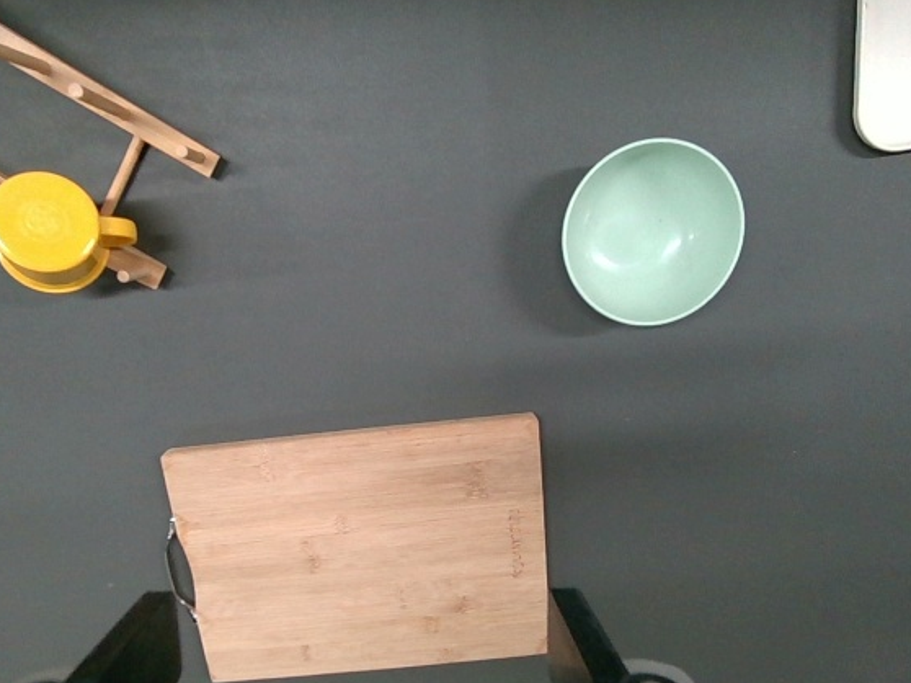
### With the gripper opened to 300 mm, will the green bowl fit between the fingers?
yes

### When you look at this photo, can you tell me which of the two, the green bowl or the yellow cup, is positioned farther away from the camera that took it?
the green bowl

